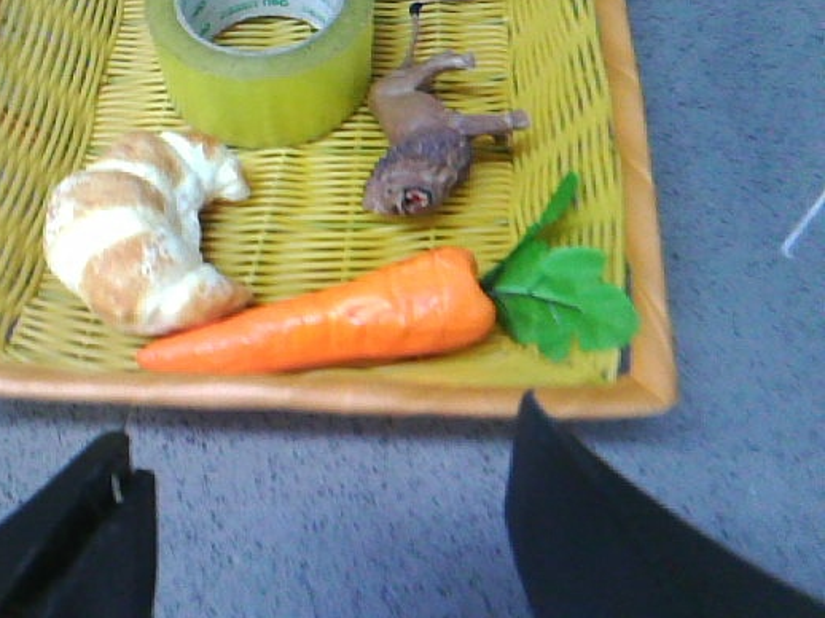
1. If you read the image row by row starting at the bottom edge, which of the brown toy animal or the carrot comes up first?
The carrot
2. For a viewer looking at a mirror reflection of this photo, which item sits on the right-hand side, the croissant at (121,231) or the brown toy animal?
The croissant
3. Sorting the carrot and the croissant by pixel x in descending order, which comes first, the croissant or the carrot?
The carrot
